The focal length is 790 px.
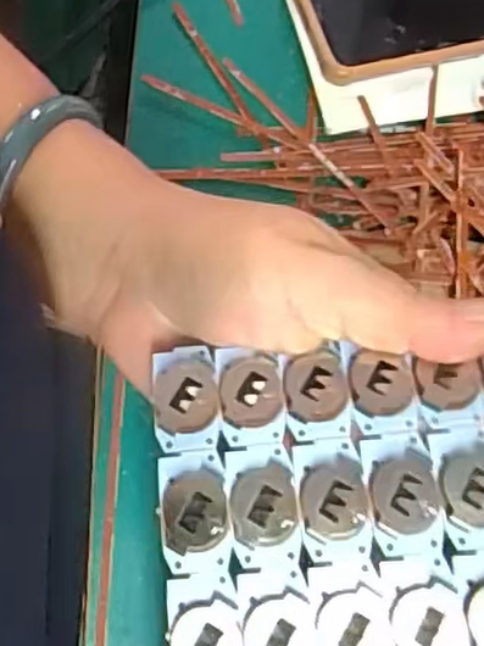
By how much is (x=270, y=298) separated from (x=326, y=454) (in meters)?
0.044

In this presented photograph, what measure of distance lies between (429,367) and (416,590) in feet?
0.184

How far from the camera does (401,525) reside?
21.2cm

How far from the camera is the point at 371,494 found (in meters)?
0.213

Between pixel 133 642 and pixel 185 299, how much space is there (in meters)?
0.161

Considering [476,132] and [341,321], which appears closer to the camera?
[341,321]

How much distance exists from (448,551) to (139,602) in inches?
6.04

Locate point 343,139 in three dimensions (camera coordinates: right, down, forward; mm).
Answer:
(48, -89, 375)

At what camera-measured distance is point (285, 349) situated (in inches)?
8.88

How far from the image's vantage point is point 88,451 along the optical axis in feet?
1.066

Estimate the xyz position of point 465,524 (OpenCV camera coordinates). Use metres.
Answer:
(0.055, 0.049, 0.213)

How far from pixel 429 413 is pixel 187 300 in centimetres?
7.3

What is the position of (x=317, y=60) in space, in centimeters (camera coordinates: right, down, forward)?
(3.7, -13.0, 37.9)

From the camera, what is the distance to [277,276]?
21.8cm

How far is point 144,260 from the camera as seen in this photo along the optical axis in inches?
9.09

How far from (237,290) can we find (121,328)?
0.046m

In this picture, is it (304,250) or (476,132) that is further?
(476,132)

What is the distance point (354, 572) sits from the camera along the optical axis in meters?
0.212

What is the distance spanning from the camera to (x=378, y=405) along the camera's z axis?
223 mm

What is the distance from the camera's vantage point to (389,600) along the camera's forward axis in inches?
8.28
